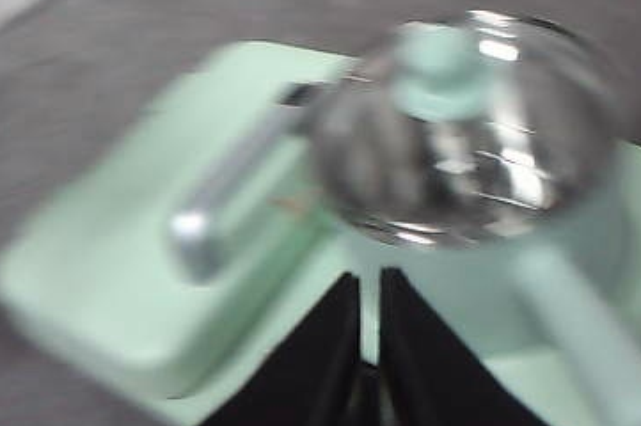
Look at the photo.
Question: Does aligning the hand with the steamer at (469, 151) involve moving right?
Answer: yes

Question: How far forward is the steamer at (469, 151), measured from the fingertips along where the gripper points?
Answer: 26.4 centimeters

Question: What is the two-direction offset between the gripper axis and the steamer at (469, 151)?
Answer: 5.2 centimeters right / 9.6 centimeters down

